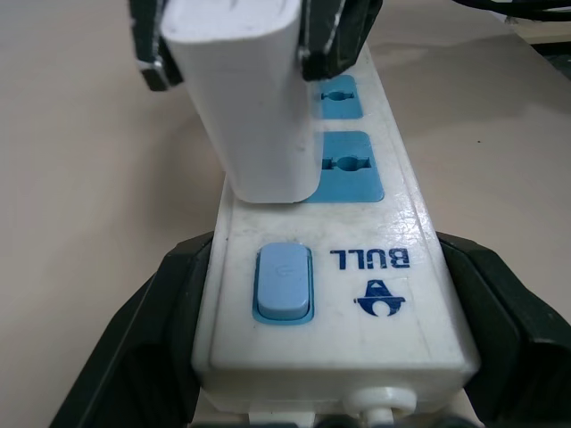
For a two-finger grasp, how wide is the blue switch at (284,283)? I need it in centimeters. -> About 1.3 cm.
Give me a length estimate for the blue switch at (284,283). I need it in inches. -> It's about 0.7 in long.
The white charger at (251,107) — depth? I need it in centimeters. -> Roughly 6.2 cm.
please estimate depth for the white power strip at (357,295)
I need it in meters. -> I'd estimate 0.076 m.
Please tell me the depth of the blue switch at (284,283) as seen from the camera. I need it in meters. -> Around 0.075 m.
